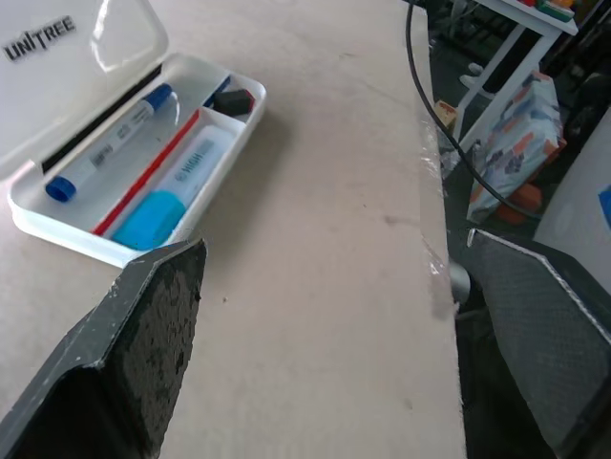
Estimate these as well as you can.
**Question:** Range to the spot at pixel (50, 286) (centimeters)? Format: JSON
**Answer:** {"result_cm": 17.1}

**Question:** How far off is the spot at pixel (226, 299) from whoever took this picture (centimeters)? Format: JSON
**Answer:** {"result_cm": 19.5}

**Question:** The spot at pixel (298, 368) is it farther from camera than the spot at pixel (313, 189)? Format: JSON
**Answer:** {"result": false}

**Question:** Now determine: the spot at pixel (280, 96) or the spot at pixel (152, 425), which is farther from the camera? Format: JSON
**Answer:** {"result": "spot at pixel (280, 96)"}

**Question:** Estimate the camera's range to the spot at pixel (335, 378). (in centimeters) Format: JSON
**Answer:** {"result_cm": 18.5}

